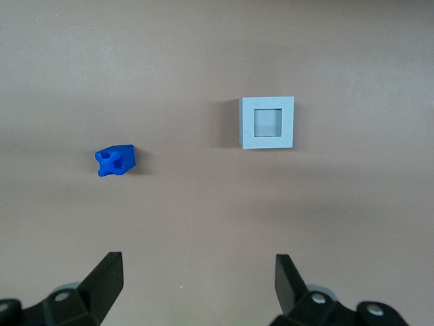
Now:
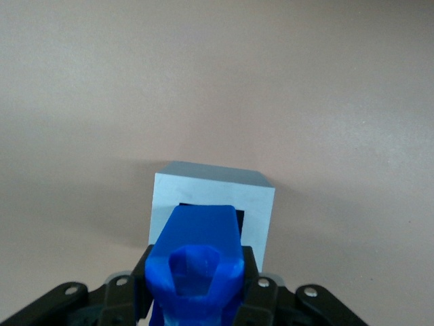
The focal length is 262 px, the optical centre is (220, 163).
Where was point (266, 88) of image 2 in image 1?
[279, 51]
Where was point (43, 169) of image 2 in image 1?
[173, 111]
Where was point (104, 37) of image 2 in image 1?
[196, 38]
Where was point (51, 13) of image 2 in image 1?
[169, 31]
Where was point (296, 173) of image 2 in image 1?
[300, 93]
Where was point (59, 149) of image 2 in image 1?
[180, 100]
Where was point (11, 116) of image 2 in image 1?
[155, 86]
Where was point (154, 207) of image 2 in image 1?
[243, 109]
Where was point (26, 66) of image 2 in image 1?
[159, 59]
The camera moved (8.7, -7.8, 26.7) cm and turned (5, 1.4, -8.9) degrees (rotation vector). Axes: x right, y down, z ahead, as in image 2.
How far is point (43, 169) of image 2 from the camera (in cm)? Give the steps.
Same point in image 1: (173, 111)
Lens distortion: small
Corrected for the turn = (173, 111) rotated by (-5, -1.4, 8.9) degrees = (174, 127)
Parallax in x = 174 − 43 = 131 px
Pixels from centre = 174 − 220 = -46 px
Depth = (focal length × move right − pixels from centre × move ahead) ÷ parallax = (262 × 8.7 − (-46) × 26.7) ÷ 131 = (2279.4 − (-1228.2)) ÷ 131 = 3507.6 ÷ 131 = 26.8 cm
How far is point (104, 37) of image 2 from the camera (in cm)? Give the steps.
Same point in image 1: (196, 38)
Lens distortion: small
Corrected for the turn = (196, 38) rotated by (-5, -1.4, 8.9) degrees = (208, 62)
Parallax in x = 208 − 104 = 104 px
Pixels from centre = 208 − 220 = -12 px
Depth = (focal length × move right − pixels from centre × move ahead) ÷ parallax = (262 × 8.7 − (-12) × 26.7) ÷ 104 = (2279.4 − (-320.4)) ÷ 104 = 2599.8 ÷ 104 = 25.0 cm
